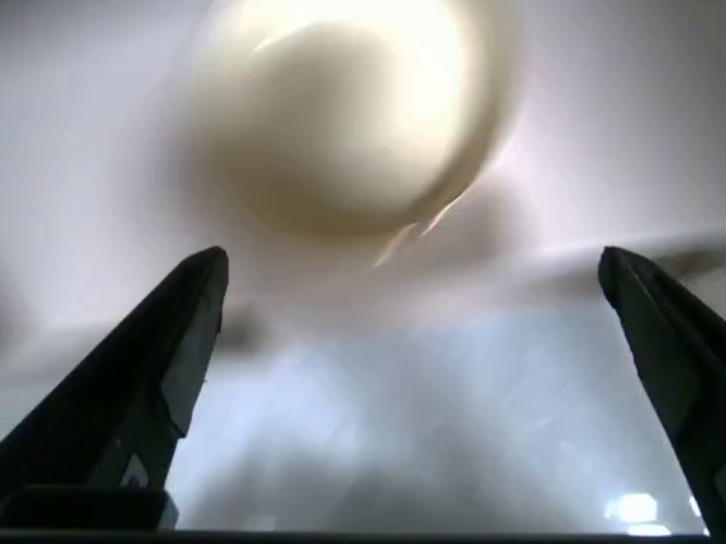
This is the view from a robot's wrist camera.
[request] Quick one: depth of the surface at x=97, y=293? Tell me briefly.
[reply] Roughly 274mm.
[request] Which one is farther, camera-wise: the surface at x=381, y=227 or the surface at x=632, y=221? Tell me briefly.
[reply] Farther: the surface at x=381, y=227
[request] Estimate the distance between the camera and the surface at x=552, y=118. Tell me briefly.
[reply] Estimated at 234mm.
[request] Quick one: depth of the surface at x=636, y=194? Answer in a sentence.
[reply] The surface at x=636, y=194 sits about 218mm away.
